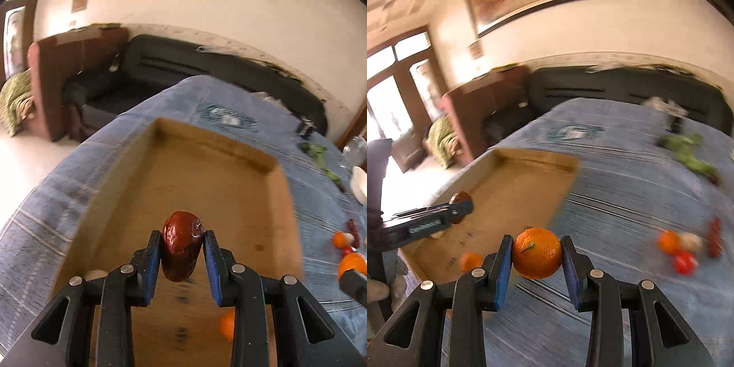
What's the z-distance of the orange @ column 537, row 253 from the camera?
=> 0.10 m.
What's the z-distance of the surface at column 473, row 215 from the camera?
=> 0.28 m.
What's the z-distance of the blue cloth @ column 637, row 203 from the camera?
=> 0.25 m.
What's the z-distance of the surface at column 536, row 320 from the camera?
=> 0.15 m.
